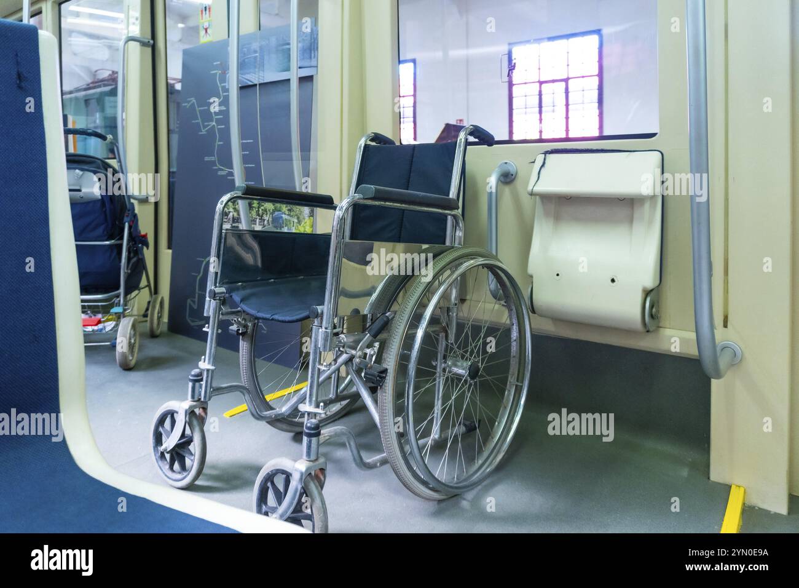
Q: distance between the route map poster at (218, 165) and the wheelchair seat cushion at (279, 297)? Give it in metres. 1.520
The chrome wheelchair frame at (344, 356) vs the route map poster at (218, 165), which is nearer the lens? chrome wheelchair frame
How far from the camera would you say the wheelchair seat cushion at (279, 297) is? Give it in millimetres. 2069
